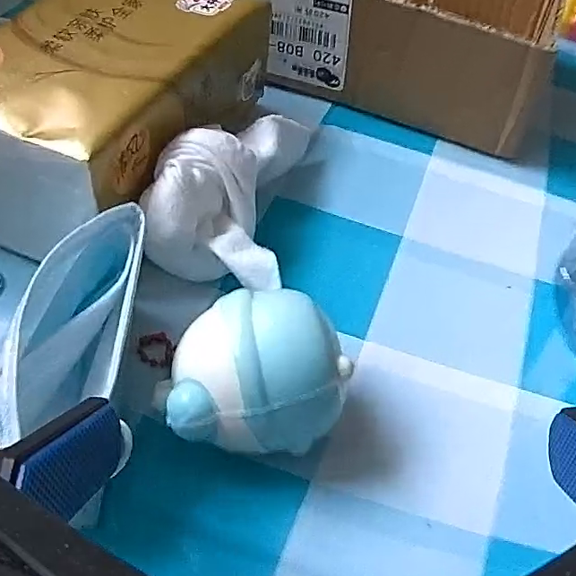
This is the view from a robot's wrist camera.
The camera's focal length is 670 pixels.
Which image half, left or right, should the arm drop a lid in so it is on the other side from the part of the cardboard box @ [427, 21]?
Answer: Left.
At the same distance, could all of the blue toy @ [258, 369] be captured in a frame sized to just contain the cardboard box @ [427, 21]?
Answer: Yes.
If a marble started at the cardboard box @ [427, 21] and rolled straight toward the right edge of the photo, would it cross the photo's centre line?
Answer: No.
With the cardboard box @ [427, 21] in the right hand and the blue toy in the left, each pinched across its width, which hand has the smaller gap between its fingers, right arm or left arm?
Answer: Left arm.
